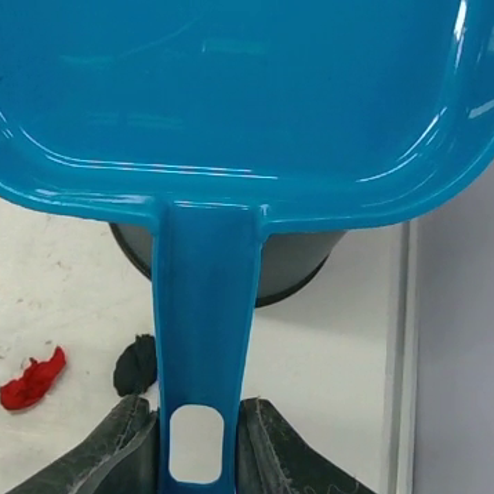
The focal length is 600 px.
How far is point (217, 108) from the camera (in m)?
0.126
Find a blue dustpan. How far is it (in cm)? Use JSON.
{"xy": [225, 123], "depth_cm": 12.7}
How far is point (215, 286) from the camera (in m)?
0.117
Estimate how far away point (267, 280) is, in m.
0.524
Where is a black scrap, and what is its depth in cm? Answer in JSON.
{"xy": [135, 369], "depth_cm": 51.3}
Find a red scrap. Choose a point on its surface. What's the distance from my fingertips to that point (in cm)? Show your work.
Where the fingertips would meet: at (194, 404), depth: about 14.9 cm
Red scrap: at (26, 389), depth: about 49.0 cm
Ahead = object depth - fingertip depth = 49.0 - 14.9 = 34.1 cm
Right of the fingertips: about -14.4 cm
Down from the fingertips: about 3.0 cm
Distance = sqrt(ahead^2 + right^2 + down^2) = sqrt(34.1^2 + (-14.4)^2 + 3.0^2) = 37.1 cm
